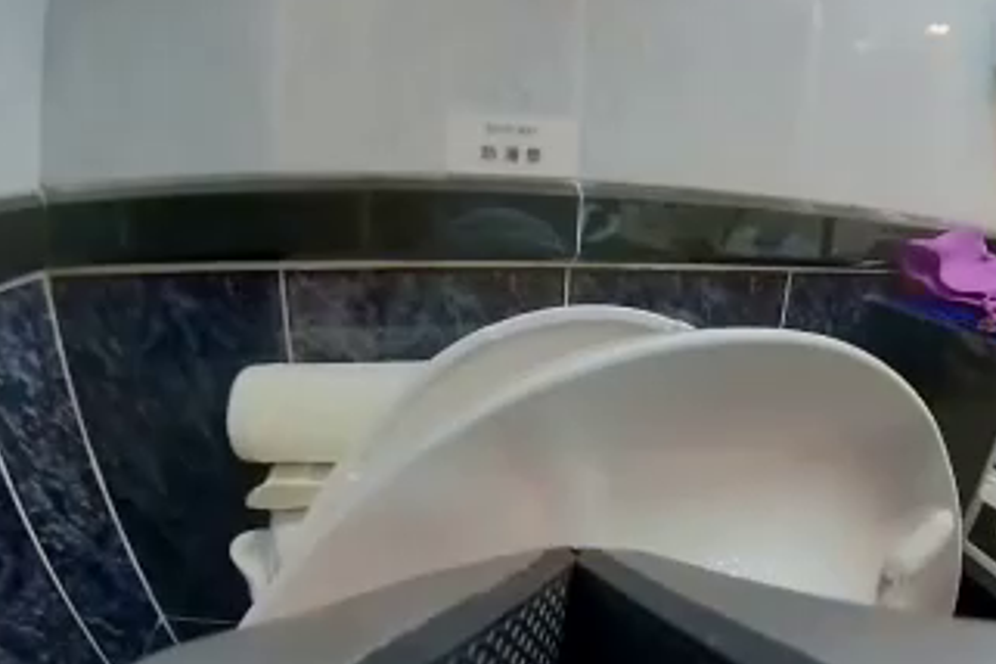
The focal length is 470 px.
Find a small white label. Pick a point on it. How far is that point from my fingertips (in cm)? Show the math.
Where the fingertips would meet: pixel (601, 526), depth ≈ 11.0 cm
Small white label: pixel (485, 147), depth ≈ 34.7 cm
Ahead = object depth - fingertip depth = 34.7 - 11.0 = 23.7 cm
Right of the fingertips ≈ -7.2 cm
Down from the fingertips ≈ -18.0 cm
Total distance = sqrt(ahead^2 + right^2 + down^2) = sqrt(23.7^2 + (-7.2)^2 + (-18.0)^2) = 30.6 cm
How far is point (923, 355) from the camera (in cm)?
41.7
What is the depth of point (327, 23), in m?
0.292
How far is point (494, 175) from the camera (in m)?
0.354
